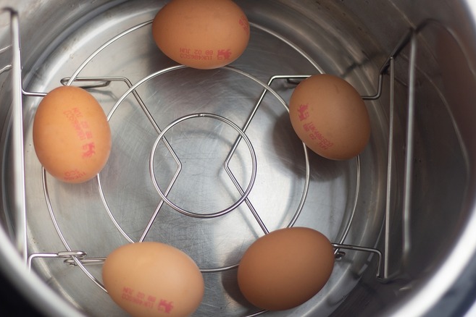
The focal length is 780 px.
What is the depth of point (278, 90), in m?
0.530
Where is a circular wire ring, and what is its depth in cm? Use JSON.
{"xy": [240, 134], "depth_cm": 50.8}
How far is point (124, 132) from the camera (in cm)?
51.3
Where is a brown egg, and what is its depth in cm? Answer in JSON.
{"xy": [71, 134], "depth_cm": 43.6}
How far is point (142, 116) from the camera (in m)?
0.516
